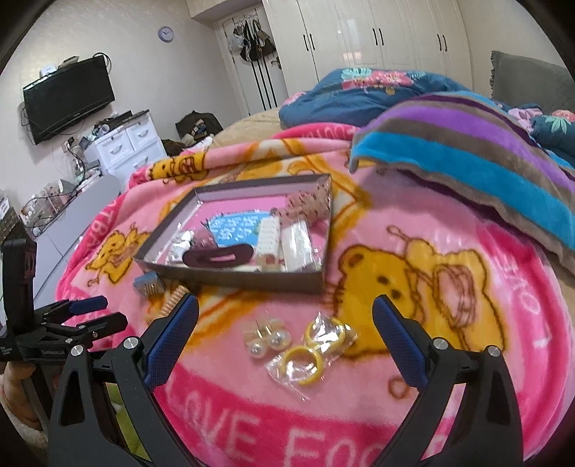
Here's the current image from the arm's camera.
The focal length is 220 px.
Tell me the distance between the spot at <347, 120> and the spot at <387, 174>. Answer in mm. Answer: The actual distance between the spot at <347, 120> and the spot at <387, 174> is close to 231 millimetres.
Which is nearest the camera out of the spot at <309, 79> and the spot at <268, 193>? Answer: Looking at the spot at <309, 79> and the spot at <268, 193>, what sits nearer the lens is the spot at <268, 193>.
Give an estimate of the distance between the spot at <199, 114> and the spot at <268, 193>. Answer in mm. Answer: In the real scene, the spot at <199, 114> and the spot at <268, 193> are separated by 2216 millimetres, point to point.
Tell me the depth offset from the spot at <347, 120> to the spot at <152, 106>. Answer in mm. Answer: The spot at <152, 106> sits deeper in the scene than the spot at <347, 120>, by 1066 millimetres.
Give me the depth of the spot at <143, 169>. Answer in mm. Answer: Seen from the camera, the spot at <143, 169> lies at a depth of 586 millimetres.
is the spot at <387, 174> further away than 900 millimetres from cam
(Y/N) Answer: N
